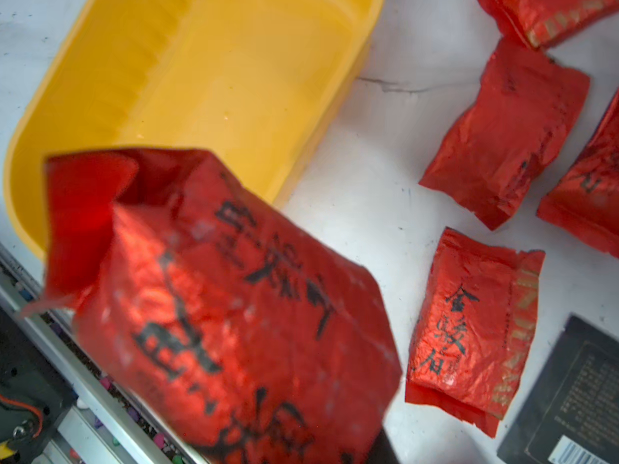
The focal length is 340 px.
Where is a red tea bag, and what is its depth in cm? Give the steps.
Location: (472, 340)
Edge pixels: (451, 414), (497, 247)
Size in pixels = sqrt((497 - 451)^2 + (414 - 247)^2) = 173 px
Physical size: about 9.0 cm
Distance = focal length * physical size / size in pixels = 340 * 9.0 / 173 = 17.7 cm
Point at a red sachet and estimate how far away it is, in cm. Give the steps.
Location: (505, 138)
Edge pixels: (466, 110), (553, 160)
Size in pixels = sqrt((553 - 466)^2 + (160 - 110)^2) = 100 px
Physical size: about 5.4 cm
Distance = focal length * physical size / size in pixels = 340 * 5.4 / 100 = 18.4 cm
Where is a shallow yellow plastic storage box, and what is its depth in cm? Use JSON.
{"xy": [211, 52], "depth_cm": 25.6}
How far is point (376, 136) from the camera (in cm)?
22.8
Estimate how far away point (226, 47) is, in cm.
25.4
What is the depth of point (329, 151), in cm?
23.3
